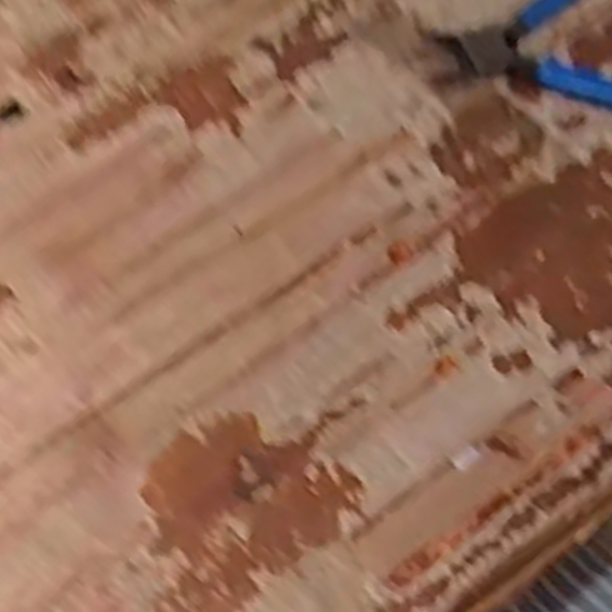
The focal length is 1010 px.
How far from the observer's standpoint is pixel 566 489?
36.5cm

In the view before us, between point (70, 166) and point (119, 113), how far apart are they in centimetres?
3.6

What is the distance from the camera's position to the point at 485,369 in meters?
0.388

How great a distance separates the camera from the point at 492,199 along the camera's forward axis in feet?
1.399

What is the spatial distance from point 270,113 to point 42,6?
123 mm

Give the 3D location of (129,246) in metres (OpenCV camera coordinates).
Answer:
(-0.071, -0.024, 0.405)

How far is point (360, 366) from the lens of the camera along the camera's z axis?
38.4 cm

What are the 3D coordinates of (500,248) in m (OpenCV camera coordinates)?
(0.074, -0.021, 0.414)

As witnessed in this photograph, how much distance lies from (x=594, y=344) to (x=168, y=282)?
0.162 metres

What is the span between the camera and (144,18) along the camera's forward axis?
0.472 meters

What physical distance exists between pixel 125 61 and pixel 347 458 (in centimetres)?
21.0

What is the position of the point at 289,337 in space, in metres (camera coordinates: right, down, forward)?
(-0.007, 0.012, 0.392)

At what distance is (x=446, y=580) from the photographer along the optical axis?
343 millimetres

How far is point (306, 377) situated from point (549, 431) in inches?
3.49

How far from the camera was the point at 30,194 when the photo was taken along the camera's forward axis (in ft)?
1.352

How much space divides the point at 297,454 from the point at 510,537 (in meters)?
0.077

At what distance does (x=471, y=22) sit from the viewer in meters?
0.481

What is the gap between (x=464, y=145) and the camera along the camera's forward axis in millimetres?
441
